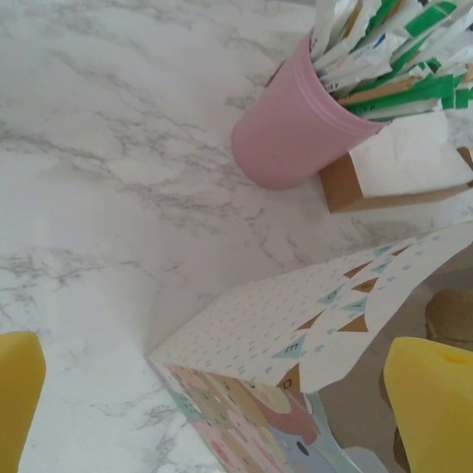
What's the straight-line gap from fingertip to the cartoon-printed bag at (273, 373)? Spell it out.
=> sixty-four millimetres
